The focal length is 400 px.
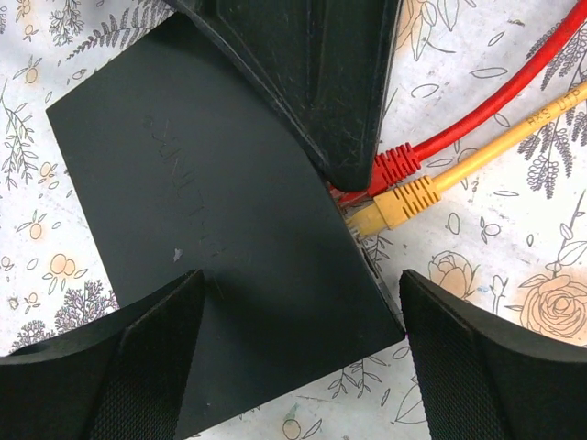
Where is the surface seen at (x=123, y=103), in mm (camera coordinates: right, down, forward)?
(-74, -51, 174)

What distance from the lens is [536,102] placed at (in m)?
0.144

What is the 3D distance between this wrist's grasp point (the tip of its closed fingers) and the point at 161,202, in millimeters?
66

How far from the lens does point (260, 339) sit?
0.144 metres

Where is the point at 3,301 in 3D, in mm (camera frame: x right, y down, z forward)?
(-159, 45, 220)

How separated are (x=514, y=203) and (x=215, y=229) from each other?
0.114 metres

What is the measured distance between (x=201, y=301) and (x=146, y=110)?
0.282ft

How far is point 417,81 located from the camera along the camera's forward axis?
159 millimetres

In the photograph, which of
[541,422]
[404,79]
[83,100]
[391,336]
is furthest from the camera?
[83,100]

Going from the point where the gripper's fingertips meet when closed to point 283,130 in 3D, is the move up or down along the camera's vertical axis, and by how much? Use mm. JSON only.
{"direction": "up", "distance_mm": 54}

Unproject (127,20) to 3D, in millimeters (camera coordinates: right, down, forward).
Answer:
(-87, -104, 209)

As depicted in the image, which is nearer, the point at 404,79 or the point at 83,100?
the point at 404,79

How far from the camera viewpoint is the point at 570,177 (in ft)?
0.455

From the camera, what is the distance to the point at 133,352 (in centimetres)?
8.7

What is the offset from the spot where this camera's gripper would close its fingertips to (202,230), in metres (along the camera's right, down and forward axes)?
(-0.040, -0.016, 0.007)

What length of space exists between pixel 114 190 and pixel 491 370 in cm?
15.6

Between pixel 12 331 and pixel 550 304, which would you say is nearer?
pixel 550 304

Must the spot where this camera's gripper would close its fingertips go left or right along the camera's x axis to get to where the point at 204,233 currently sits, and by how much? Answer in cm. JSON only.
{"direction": "left", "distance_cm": 3.9}

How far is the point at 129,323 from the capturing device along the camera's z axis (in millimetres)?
92

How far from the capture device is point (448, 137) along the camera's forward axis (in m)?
0.145

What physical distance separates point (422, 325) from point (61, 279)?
18.3cm

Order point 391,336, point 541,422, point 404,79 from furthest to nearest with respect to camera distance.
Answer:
point 404,79 > point 391,336 > point 541,422

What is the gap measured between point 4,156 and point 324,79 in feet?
0.664

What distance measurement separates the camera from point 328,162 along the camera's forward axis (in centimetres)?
13.7

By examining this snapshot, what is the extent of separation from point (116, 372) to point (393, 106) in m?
0.136

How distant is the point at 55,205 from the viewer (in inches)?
8.43

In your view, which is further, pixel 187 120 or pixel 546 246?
pixel 187 120
